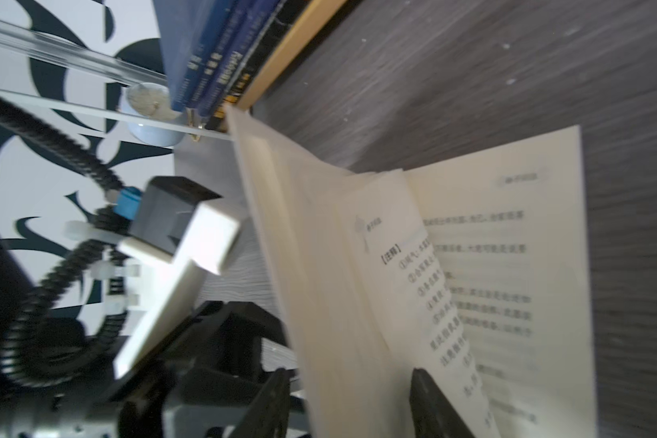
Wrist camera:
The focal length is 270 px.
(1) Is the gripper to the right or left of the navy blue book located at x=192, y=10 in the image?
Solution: right
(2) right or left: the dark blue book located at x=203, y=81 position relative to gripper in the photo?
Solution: left
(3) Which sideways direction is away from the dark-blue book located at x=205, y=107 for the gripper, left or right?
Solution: right
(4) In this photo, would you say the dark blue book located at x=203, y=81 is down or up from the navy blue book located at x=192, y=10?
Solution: down
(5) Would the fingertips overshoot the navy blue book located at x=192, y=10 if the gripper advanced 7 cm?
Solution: no
